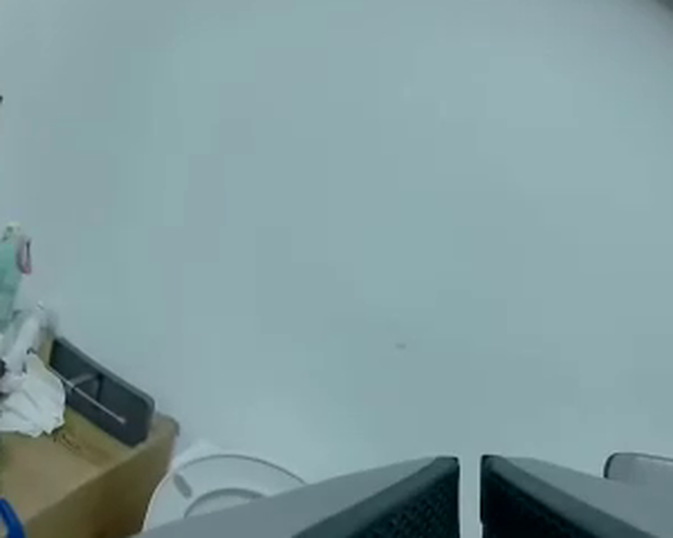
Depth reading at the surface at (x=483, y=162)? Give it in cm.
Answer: 72.6 cm
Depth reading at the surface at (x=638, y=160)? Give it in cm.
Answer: 64.3 cm
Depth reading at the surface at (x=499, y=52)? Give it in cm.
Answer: 75.0 cm
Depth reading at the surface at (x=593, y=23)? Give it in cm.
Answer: 70.8 cm
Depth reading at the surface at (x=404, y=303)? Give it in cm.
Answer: 72.9 cm
